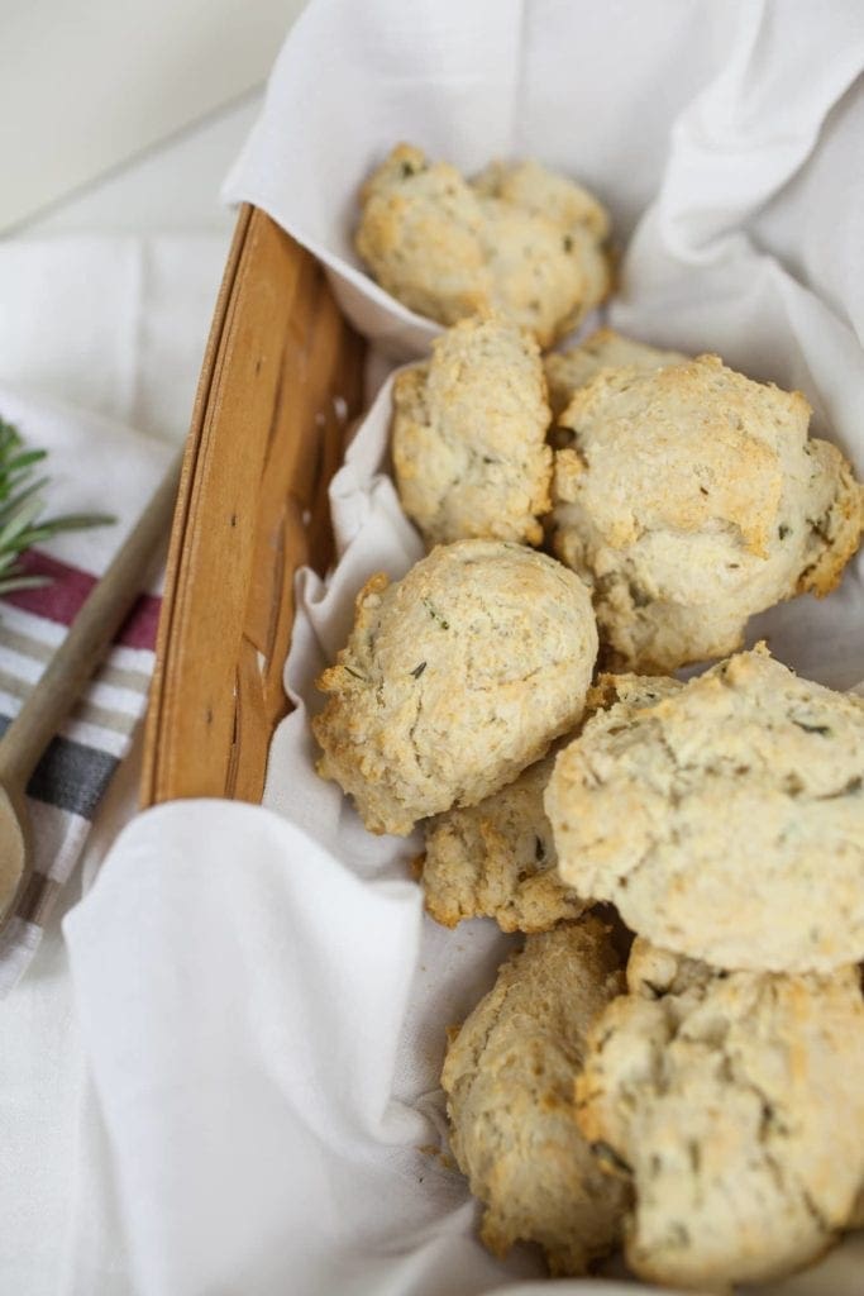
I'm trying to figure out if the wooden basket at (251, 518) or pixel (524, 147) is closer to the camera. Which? wooden basket at (251, 518)
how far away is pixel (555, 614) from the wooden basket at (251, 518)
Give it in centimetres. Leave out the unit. 8.2
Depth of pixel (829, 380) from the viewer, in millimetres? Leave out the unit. 469
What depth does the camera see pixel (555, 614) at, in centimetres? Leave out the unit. 42.5
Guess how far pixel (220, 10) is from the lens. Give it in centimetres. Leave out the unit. 54.0
